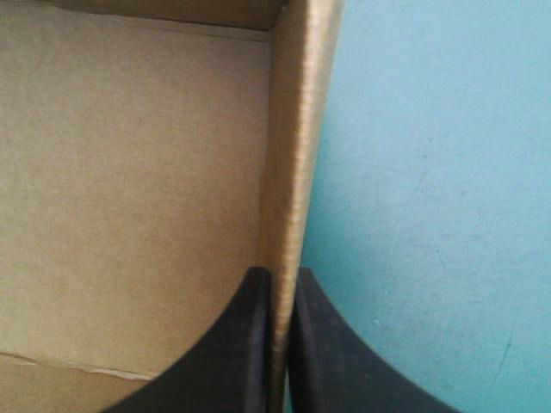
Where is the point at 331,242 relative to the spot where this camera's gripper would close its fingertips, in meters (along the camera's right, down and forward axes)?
(0.031, -0.001, 0.117)

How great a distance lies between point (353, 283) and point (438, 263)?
0.047m

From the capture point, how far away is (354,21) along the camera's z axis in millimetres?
243

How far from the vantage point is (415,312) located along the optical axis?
0.760ft

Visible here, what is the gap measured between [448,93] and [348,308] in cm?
13.1

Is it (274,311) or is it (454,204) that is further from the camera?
(454,204)

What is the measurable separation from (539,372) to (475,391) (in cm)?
3.4

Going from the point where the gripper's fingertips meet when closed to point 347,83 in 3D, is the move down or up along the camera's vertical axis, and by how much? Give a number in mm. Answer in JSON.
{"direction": "up", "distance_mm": 91}

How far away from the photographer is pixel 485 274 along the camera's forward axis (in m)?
0.229

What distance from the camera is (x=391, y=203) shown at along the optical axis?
237 millimetres

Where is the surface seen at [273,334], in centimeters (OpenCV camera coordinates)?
(0.0, 3.7, 10.7)

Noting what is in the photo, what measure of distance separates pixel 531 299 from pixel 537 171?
0.223 ft

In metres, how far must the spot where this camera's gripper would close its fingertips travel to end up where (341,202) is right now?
0.125

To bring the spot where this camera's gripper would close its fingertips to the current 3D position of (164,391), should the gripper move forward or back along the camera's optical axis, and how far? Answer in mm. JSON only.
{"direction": "back", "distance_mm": 59}

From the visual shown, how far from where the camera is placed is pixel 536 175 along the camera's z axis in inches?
9.01

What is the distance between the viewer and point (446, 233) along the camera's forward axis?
0.233 m

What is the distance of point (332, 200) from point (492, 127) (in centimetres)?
9.4

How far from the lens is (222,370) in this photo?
0.071 meters

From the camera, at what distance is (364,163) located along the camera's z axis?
0.240 meters

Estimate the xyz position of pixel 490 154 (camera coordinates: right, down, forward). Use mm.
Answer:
(117, -17, 232)

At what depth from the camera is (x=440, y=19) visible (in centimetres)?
23.8

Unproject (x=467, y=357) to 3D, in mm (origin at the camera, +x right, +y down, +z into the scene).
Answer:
(102, 91, 227)

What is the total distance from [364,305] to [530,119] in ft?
0.442

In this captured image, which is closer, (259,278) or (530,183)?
(259,278)

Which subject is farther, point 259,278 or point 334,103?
point 334,103
